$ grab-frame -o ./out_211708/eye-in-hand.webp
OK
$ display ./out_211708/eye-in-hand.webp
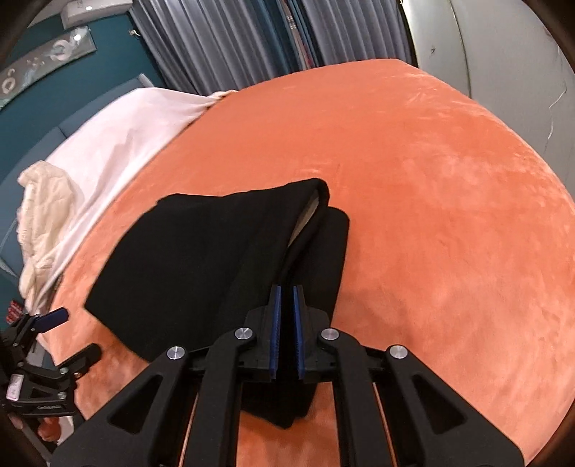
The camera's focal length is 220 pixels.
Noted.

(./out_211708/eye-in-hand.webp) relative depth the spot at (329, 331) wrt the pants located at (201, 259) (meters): -0.107
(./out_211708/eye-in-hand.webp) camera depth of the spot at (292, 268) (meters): 0.157
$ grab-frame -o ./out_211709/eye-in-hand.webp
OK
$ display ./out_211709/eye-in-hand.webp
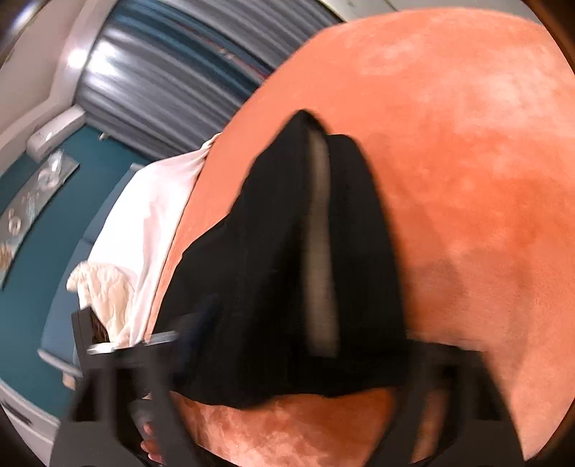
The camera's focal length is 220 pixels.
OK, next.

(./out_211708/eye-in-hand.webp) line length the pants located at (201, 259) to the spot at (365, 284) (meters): 0.137
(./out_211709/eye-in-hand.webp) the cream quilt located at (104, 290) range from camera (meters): 0.619
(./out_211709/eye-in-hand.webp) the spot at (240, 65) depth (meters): 1.519
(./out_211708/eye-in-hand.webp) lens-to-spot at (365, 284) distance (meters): 0.150
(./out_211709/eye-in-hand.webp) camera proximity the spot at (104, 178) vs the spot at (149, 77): spot at (149, 77)
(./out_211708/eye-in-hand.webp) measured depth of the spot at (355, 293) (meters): 0.148
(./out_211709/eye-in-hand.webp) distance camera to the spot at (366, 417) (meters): 0.076
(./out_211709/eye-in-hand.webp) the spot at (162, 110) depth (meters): 1.815
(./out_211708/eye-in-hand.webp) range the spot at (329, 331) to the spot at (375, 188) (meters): 0.174
